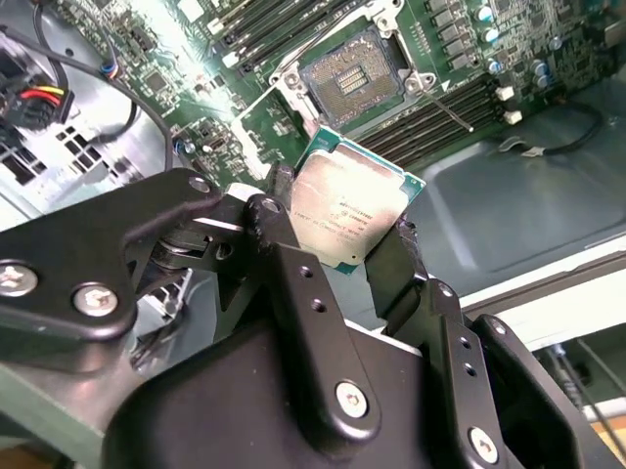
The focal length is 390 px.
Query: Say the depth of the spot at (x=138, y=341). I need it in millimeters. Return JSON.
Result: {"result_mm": 310}
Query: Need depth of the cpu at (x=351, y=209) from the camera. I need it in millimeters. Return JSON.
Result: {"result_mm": 146}
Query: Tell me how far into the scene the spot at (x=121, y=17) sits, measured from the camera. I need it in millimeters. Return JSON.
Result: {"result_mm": 252}
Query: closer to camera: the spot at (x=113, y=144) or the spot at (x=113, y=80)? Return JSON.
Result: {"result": "spot at (x=113, y=80)"}
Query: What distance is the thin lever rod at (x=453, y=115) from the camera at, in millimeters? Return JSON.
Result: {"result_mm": 286}
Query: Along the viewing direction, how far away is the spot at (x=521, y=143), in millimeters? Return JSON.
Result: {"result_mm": 274}
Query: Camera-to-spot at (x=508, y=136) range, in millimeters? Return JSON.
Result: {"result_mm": 287}
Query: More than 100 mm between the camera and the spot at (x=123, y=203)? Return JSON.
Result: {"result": false}
